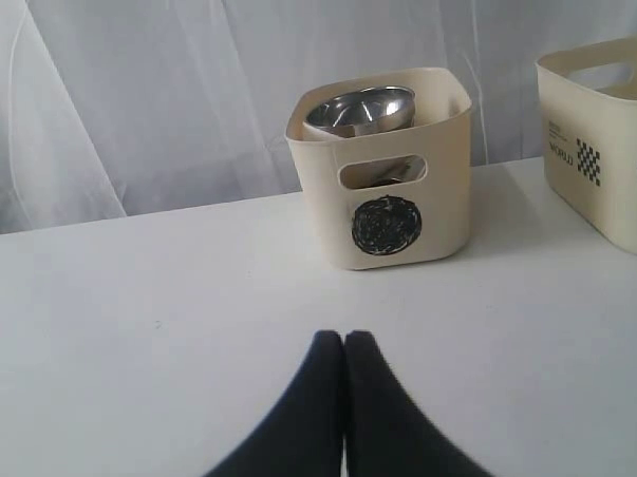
Prompt: Is the circle bin at <407, 222> left or right of the gripper, and by how much? In inches, please.
Response: 2.5 right

Prompt: Still short of the circle bin at <407, 222> after the jaws advance 20 inches straight ahead?
Response: nope

